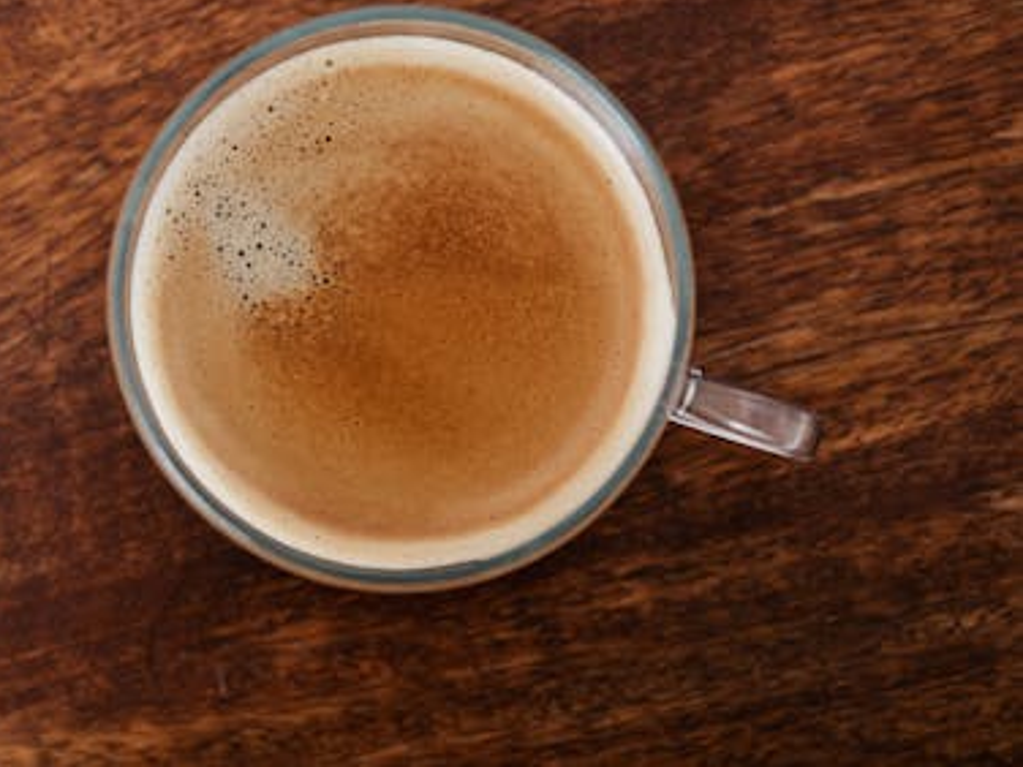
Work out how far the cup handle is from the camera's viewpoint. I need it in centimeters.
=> 32.0
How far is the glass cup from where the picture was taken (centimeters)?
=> 31.9
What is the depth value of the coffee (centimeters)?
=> 31.8
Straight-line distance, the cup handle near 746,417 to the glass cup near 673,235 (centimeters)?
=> 3.0
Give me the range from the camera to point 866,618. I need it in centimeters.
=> 34.0
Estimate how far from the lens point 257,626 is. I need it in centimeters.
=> 33.9
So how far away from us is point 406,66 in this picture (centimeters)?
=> 32.6
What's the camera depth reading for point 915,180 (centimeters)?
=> 34.1
